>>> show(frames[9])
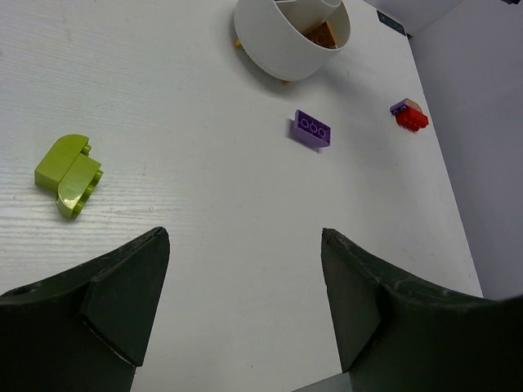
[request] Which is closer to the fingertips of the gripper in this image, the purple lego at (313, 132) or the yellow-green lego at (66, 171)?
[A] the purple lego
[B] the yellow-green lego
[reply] [B]
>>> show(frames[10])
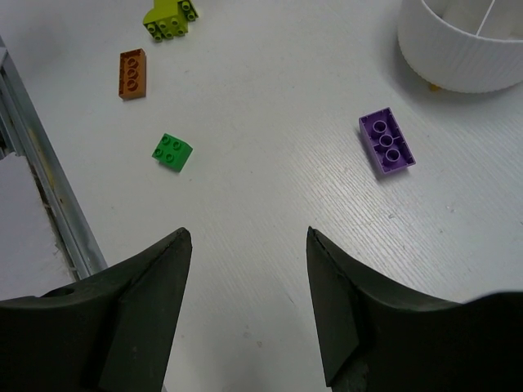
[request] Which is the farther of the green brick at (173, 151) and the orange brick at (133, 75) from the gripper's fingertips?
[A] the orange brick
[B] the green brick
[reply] [A]
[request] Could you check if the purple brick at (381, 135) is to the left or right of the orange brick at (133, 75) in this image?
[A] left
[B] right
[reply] [B]
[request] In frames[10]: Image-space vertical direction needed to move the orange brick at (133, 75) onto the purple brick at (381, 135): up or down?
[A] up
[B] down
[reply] [B]
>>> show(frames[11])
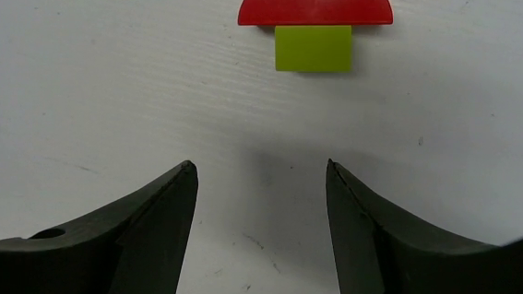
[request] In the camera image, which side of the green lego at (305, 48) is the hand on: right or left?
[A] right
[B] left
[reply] [B]
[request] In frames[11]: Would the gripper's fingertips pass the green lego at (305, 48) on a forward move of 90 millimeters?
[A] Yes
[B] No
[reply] [A]
